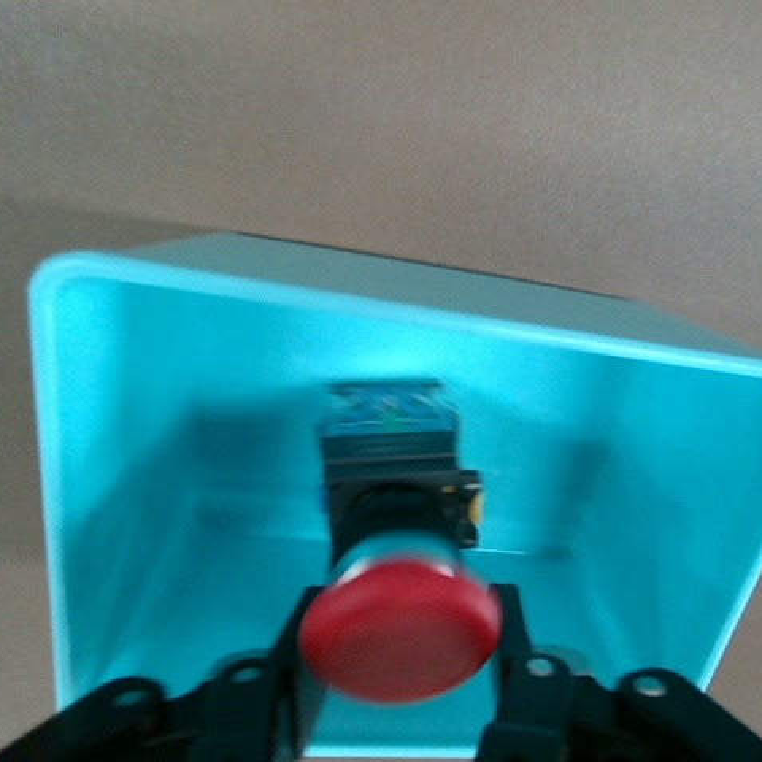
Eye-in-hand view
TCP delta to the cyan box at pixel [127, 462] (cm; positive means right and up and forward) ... (-6.0, 4.8, -2.6)
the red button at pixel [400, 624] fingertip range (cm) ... 5.4
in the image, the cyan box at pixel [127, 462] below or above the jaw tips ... above
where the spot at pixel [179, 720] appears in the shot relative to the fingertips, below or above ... below
